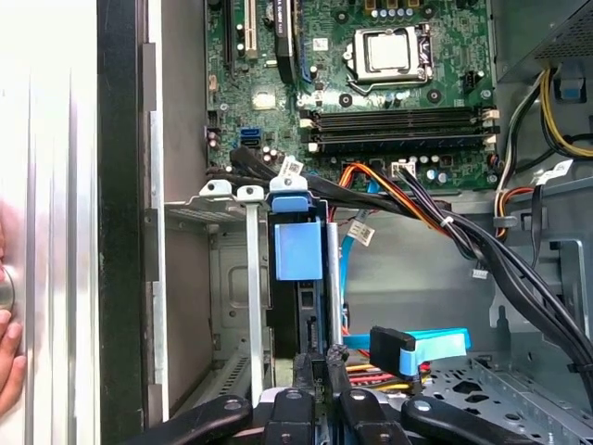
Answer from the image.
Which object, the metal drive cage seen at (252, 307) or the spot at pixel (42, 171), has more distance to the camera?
the spot at pixel (42, 171)
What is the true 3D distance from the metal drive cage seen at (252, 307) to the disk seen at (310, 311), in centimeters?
approximately 2.8 cm
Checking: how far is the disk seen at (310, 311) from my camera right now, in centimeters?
approximately 17.4 cm
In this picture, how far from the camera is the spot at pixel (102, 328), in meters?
approximately 0.154 m
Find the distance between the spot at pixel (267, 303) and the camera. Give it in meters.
approximately 0.179 m
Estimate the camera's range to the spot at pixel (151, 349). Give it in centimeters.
approximately 15.8 cm
